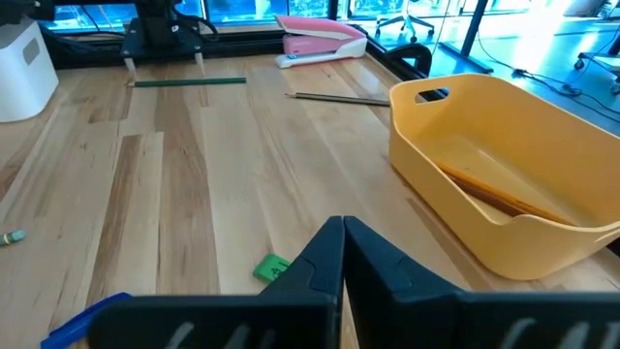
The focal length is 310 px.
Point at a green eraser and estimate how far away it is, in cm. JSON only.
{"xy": [273, 267], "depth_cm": 23.7}
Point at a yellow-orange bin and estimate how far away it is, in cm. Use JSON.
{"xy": [504, 184], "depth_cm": 32.8}
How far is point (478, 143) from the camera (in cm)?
36.7
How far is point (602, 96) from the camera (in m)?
2.515
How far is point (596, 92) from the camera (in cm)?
257.3
